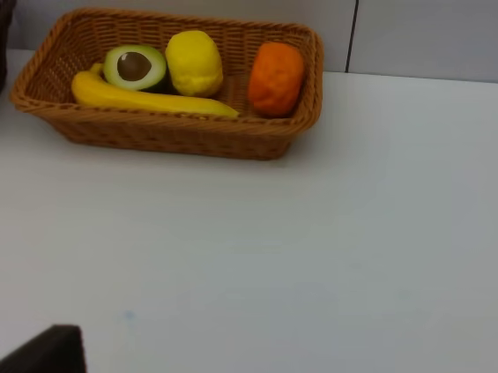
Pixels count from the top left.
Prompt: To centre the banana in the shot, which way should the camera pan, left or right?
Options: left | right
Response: left

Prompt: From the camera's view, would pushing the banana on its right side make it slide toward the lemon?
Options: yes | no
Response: no

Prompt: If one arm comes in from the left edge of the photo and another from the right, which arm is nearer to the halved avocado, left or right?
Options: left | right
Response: left

